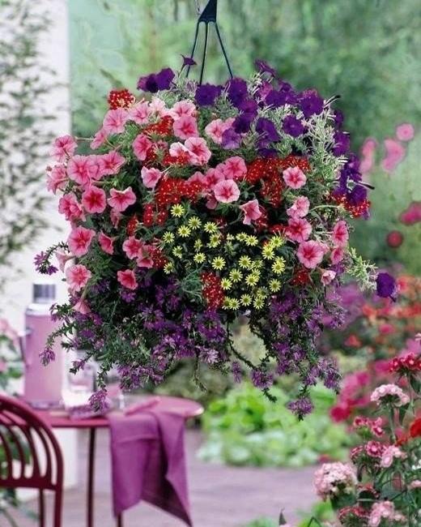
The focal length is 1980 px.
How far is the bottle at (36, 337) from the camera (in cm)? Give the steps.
Edges: (43, 283), (43, 407)
Physical size ≈ 37.4 cm
Apparent size = 407 - 283 = 124 px
Depth = focal length × physical size / apparent size = 1980 × 37.4 / 124 = 597.2 cm
